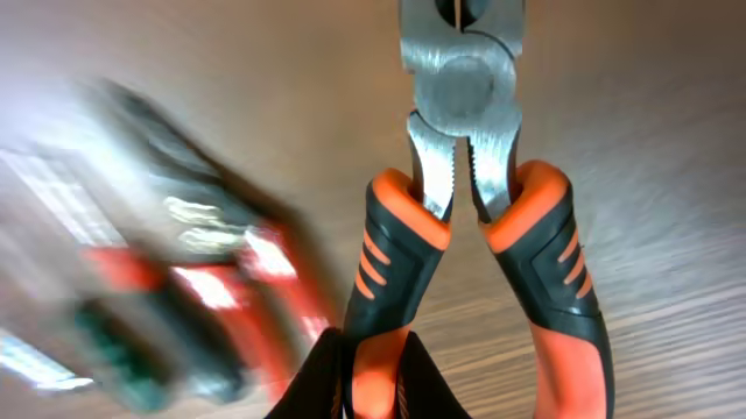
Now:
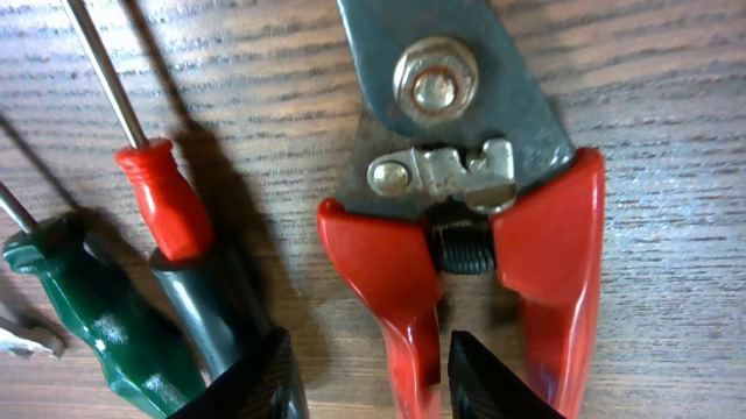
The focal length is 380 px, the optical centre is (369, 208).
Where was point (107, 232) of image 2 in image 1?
[93, 304]
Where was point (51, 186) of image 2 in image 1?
[65, 286]
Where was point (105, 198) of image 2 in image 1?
[90, 286]
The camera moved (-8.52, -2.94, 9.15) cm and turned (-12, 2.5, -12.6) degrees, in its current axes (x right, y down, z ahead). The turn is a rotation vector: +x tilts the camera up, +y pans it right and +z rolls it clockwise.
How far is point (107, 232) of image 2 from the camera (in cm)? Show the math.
Same point in image 1: (93, 304)
Lens distortion: small
Without the rotation = (93, 304) rotated by (12, -2.5, 12.6) degrees = (65, 160)
Parallax in y = 160 - 232 = -72 px
Pixels from centre = 160 - 208 = -48 px
Depth = (focal length · move down - pixels from centre · move ahead) / parallax = (380 · (-2.94) - (-48) · 9.15) / (-72) = (-1117.2 - (-439.2)) / (-72) = -678 / (-72) = 9.4 cm
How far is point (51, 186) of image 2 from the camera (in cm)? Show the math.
Same point in image 1: (65, 286)
Lens distortion: small
Without the rotation = (65, 286) rotated by (12, -2.5, 12.6) degrees = (36, 135)
Parallax in y = 135 - 186 = -51 px
Pixels from centre = 135 - 208 = -73 px
Depth = (focal length · move down - pixels from centre · move ahead) / parallax = (380 · (-2.94) - (-73) · 9.15) / (-51) = (-1117.2 - (-667.95)) / (-51) = -449.25 / (-51) = 8.8 cm
